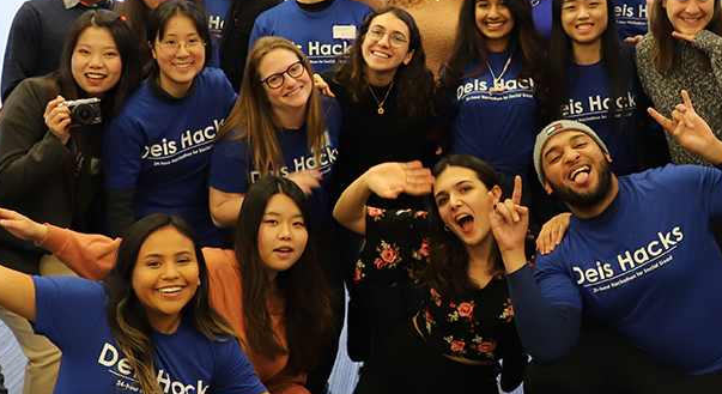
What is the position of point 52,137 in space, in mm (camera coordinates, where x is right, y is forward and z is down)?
(-841, 3048, -162)

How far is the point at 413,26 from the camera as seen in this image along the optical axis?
3.32 metres

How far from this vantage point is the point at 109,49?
10.4 feet

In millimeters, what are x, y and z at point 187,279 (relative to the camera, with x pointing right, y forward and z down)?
(-380, 2433, 181)

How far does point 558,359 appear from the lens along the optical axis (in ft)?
9.41

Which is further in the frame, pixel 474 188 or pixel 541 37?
pixel 541 37

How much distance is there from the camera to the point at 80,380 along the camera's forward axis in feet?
7.95

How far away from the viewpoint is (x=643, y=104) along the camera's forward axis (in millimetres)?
3405

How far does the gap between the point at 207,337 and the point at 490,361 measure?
0.86 m

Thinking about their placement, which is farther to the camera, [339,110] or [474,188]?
[339,110]

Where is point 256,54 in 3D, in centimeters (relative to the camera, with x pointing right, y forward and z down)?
(-30, 318, -40)

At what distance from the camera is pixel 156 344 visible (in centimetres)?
245

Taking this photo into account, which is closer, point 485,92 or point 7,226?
point 7,226

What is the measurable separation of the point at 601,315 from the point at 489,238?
354 millimetres

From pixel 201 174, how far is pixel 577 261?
115cm

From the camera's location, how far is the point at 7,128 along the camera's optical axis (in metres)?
3.13

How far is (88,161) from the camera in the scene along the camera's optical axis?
127 inches

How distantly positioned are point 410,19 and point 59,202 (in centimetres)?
115

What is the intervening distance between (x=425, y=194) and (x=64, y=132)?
102 cm

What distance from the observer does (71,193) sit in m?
3.18

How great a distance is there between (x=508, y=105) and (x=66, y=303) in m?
1.46
